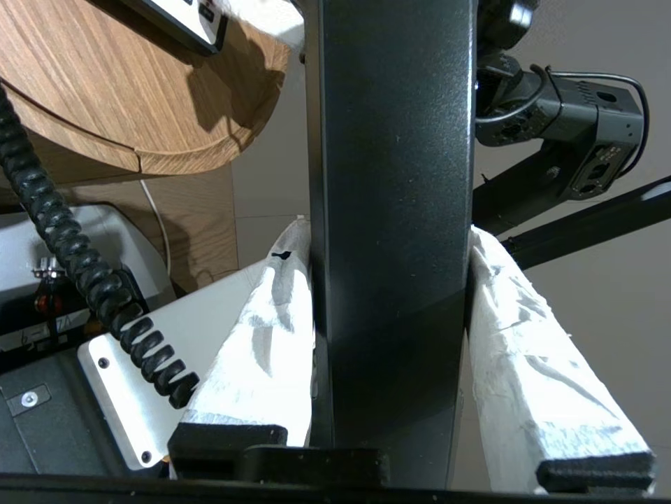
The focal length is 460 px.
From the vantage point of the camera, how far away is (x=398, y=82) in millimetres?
97

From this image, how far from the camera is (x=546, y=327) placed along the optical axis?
90mm

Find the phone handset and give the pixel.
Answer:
(196, 21)

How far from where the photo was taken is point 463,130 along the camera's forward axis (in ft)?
0.331

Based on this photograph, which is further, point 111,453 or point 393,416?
point 111,453

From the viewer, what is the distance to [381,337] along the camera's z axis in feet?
0.366

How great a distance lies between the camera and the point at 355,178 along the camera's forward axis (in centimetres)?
10.1

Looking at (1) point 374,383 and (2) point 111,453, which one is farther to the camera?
(2) point 111,453

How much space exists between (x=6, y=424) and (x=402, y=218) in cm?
40.0

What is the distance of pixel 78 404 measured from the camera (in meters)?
0.409

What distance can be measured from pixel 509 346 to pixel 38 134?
269mm

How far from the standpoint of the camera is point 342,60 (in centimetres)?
9.6

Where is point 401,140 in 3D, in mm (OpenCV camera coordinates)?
(15, -24, 100)

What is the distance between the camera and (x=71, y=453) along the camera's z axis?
390 mm

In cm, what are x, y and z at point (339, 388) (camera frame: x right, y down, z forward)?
(0.1, 3.4, 11.6)

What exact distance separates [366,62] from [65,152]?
245 millimetres

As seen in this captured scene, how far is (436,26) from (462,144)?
25 millimetres

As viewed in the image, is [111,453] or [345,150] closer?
[345,150]
